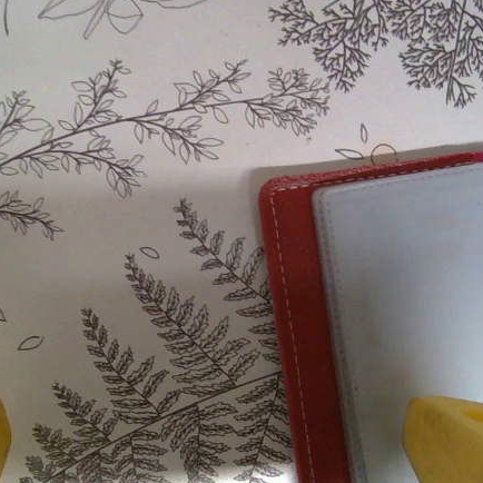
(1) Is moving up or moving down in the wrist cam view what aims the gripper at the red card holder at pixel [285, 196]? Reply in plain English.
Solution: In the camera picture, the jaws need to travel toward the red card holder at pixel [285, 196] by going up.
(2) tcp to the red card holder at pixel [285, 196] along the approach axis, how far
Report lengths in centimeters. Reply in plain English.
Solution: The axial distance from the jaws to the red card holder at pixel [285, 196] is 4 centimeters.
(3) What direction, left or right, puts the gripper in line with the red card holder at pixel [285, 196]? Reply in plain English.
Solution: The side of the gripper that the red card holder at pixel [285, 196] is on is the right.
